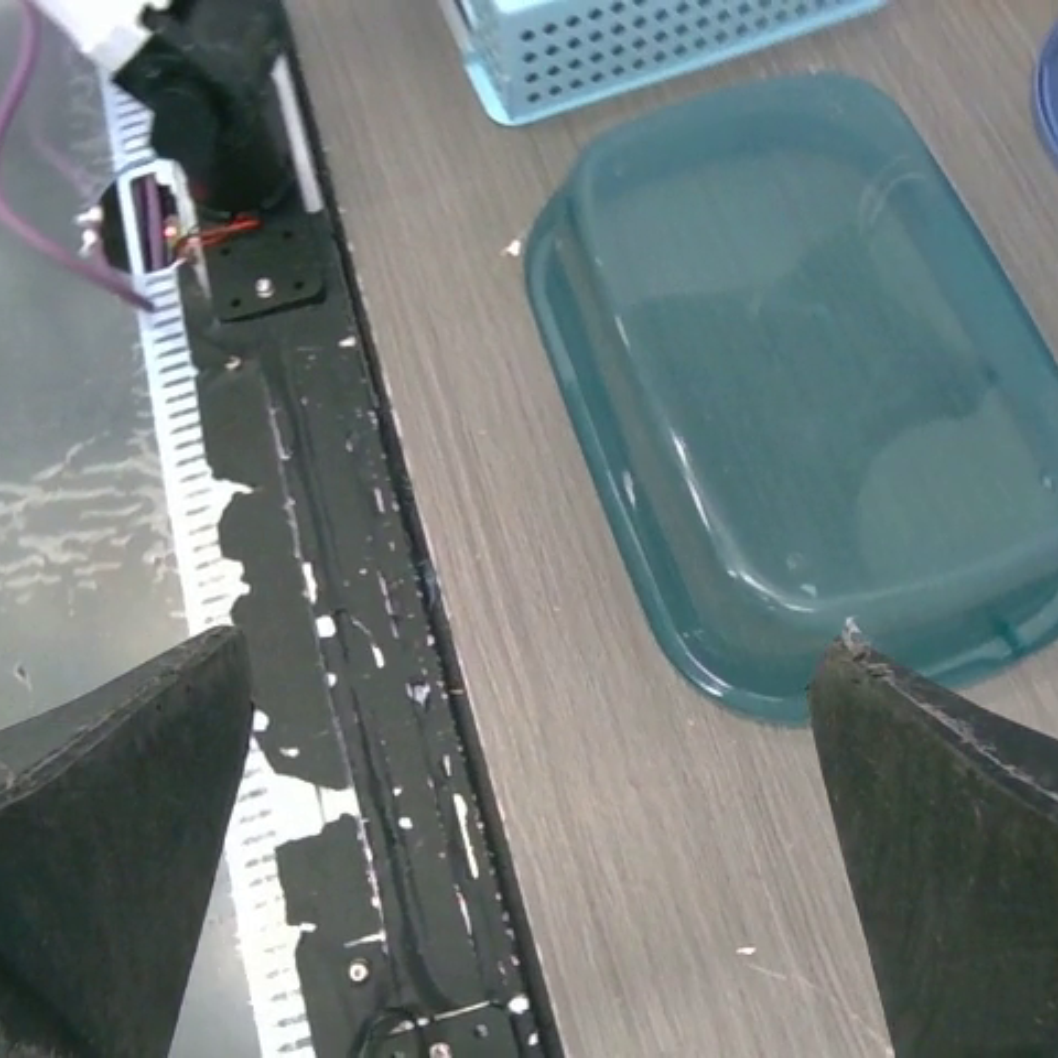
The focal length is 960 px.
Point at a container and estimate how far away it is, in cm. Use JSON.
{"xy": [843, 446], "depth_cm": 44.9}
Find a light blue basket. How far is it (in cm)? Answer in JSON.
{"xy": [556, 54], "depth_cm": 59.7}
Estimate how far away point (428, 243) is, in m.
0.605
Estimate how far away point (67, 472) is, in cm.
55.9
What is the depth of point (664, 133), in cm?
52.1
